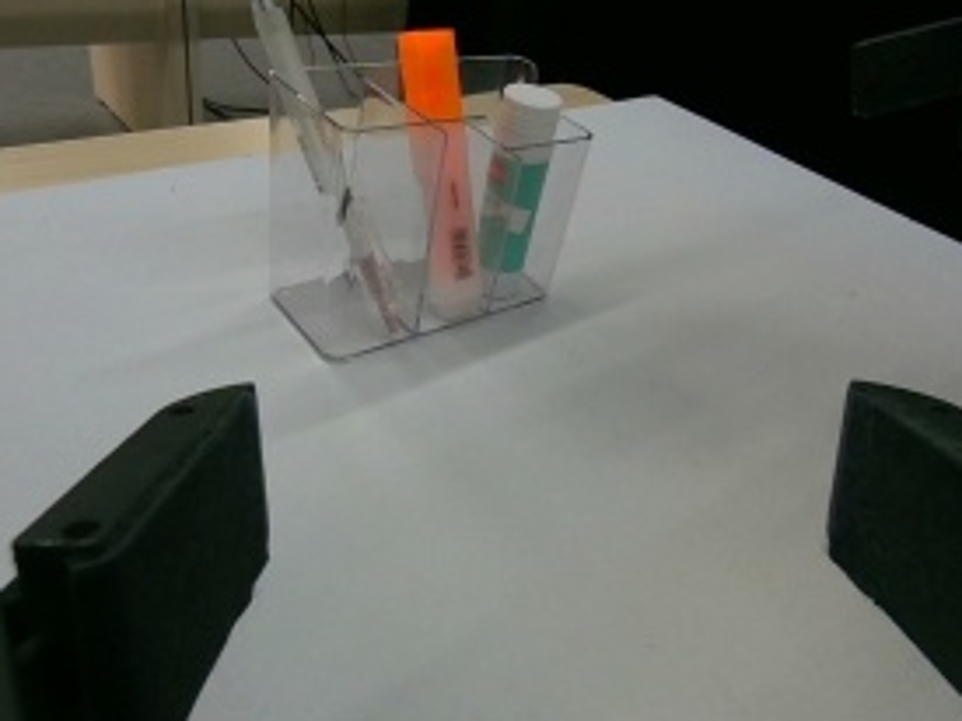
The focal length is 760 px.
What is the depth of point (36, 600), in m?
0.065
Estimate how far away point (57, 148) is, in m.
0.460
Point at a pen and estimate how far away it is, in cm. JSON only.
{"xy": [369, 257], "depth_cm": 29.1}
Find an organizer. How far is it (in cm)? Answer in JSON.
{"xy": [383, 176], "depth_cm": 27.0}
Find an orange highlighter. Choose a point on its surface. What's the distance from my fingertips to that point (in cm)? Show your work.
Where the fingertips would meet: pixel (554, 421), depth ~ 11.4 cm
Orange highlighter: pixel (425, 47), depth ~ 31.1 cm
Forward = object depth - fingertip depth = 31.1 - 11.4 = 19.7 cm
Right of the fingertips ~ -3.6 cm
Down from the fingertips ~ -14.1 cm
Distance = sqrt(forward**2 + right**2 + down**2) = sqrt(19.7**2 + (-3.6)**2 + (-14.1)**2) = 24.5 cm
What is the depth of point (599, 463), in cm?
30.0
